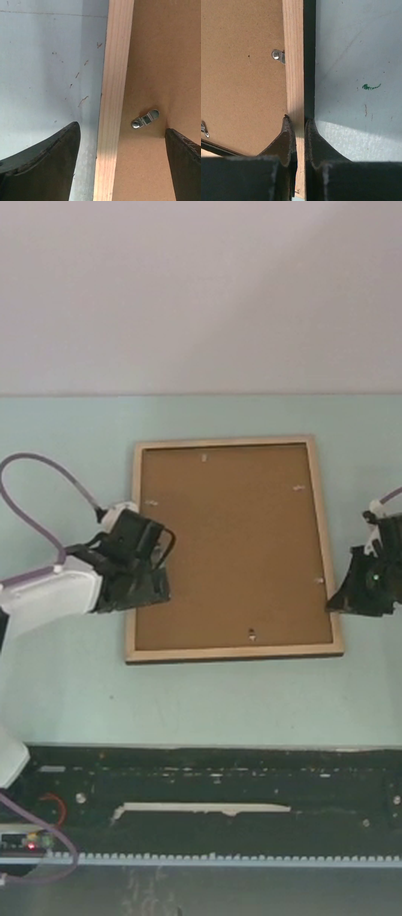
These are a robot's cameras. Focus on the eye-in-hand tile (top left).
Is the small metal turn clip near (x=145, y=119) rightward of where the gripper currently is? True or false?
True
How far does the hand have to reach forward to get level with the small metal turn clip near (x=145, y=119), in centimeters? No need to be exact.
1 centimeter
